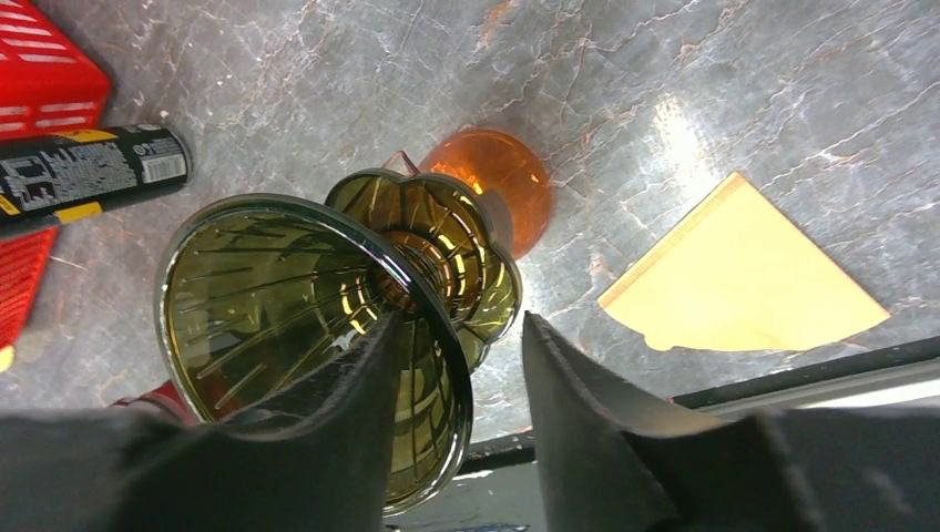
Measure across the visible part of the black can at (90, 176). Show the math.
Real size: about 5.6 cm
Opposite edges: (83, 129), (97, 213)
Size in the image = sqrt((97 - 83)^2 + (213 - 129)^2) = 85 px
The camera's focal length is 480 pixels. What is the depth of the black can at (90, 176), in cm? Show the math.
Distance from the camera = focal length * real size / size in the image = 480 * 5.6 / 85 = 31.6 cm
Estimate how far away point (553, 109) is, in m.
0.286
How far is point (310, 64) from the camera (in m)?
0.322
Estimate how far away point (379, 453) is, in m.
0.114
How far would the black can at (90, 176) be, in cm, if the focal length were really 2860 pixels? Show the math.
Distance from the camera = focal length * real size / size in the image = 2860 * 5.6 / 85 = 188.4 cm
